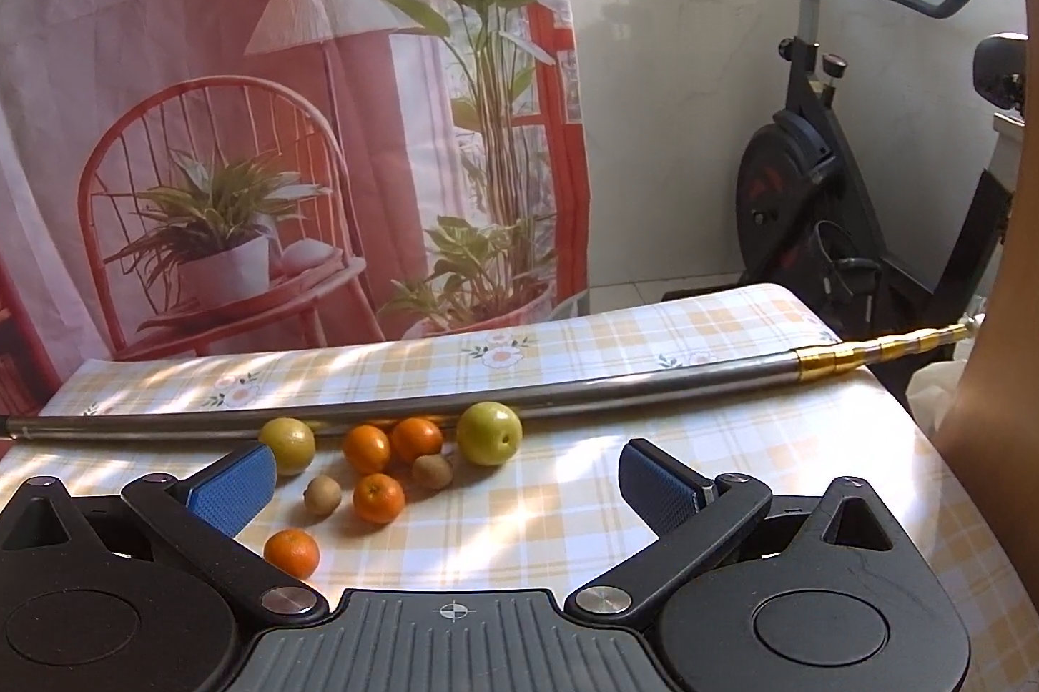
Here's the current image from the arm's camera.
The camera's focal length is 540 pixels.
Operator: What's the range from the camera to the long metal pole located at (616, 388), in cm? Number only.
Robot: 40.6
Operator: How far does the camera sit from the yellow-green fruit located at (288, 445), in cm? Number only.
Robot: 39.6
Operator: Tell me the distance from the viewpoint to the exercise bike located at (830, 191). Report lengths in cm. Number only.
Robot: 85.8
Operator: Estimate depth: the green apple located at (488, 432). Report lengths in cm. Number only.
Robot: 37.4
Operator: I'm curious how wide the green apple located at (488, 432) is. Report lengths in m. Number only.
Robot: 0.048
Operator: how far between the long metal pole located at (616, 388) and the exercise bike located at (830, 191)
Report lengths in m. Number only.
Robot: 0.842
